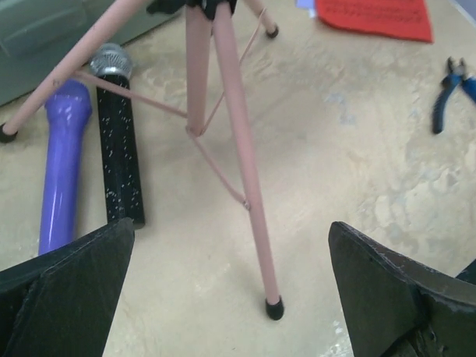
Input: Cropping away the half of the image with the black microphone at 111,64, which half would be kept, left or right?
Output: Right
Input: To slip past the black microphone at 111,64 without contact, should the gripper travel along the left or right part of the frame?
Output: Right
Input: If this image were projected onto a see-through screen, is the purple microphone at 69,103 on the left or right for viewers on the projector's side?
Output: Left
